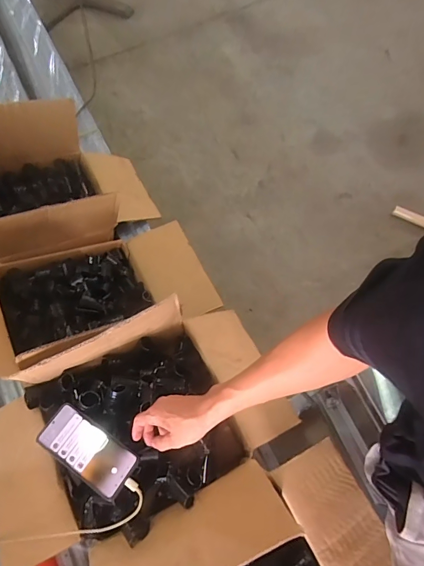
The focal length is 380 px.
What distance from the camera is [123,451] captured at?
59.6 centimetres

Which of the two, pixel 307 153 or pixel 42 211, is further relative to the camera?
pixel 307 153

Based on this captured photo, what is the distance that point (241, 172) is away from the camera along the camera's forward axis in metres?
1.330

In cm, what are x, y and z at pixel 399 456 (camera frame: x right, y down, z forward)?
(23.8, 22.2, 49.9)

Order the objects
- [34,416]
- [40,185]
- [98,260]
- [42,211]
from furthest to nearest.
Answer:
1. [40,185]
2. [98,260]
3. [42,211]
4. [34,416]

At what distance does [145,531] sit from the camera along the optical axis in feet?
1.837

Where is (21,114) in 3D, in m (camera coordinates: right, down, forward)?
(-0.452, -0.397, 0.899)

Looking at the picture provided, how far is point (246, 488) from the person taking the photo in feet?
1.929

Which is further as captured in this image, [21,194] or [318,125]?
[318,125]

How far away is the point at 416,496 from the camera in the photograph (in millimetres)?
474

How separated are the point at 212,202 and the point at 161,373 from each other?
2.287 feet

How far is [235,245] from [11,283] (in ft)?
2.133

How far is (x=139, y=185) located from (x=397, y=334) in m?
0.916

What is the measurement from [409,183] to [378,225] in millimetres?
231

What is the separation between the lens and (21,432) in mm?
642

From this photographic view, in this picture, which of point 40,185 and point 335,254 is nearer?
point 40,185

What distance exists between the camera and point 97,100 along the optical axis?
1372 millimetres

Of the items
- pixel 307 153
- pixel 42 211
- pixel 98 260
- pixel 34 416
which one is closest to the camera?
pixel 34 416

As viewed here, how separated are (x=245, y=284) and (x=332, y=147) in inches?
23.97

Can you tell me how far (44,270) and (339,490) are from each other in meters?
0.733

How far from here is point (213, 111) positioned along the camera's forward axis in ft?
4.683

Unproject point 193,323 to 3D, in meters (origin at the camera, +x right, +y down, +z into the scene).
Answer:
(-0.037, 0.080, 0.749)

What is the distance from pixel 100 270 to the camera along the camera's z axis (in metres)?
0.863
